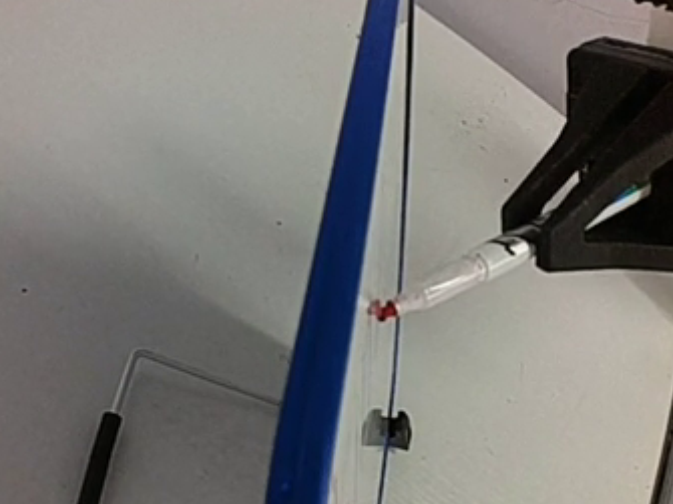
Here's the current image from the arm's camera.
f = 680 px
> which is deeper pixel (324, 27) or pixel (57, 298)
pixel (324, 27)
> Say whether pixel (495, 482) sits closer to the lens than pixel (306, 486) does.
no
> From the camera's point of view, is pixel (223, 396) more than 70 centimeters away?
no
